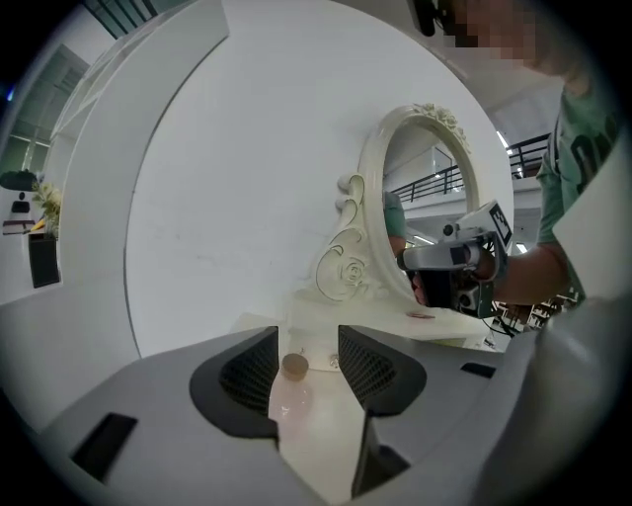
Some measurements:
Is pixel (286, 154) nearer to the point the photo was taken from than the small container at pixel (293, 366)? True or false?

False.

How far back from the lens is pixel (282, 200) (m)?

Approximately 0.345 meters.

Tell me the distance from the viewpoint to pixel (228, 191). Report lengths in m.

Approximately 0.330 meters.

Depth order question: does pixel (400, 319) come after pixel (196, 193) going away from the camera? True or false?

True.

